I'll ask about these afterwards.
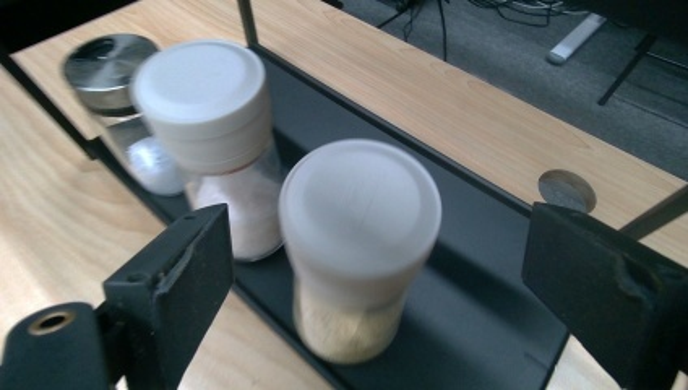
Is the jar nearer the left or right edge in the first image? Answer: left
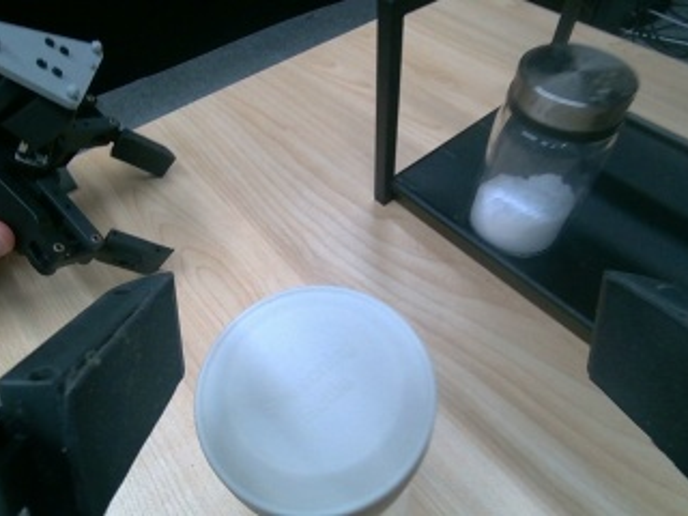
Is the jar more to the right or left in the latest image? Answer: right
